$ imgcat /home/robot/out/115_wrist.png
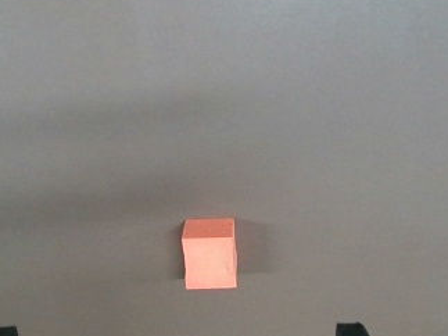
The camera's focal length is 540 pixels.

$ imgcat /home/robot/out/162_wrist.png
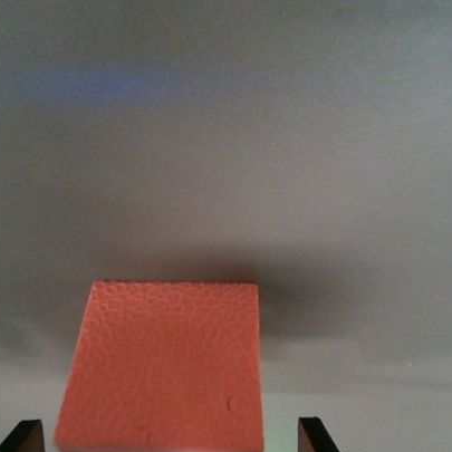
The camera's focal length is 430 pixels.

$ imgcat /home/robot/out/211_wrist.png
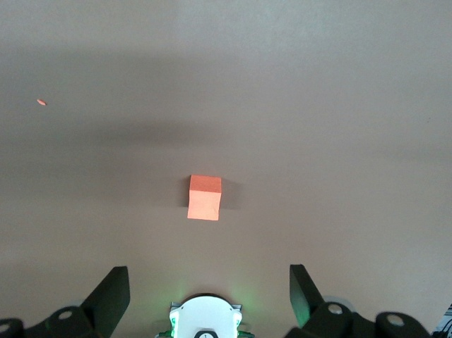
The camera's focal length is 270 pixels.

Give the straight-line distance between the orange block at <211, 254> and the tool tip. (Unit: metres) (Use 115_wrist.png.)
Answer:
The gap is 0.447 meters.
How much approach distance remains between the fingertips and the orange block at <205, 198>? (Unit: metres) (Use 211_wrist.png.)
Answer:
Roughly 0.333 meters.
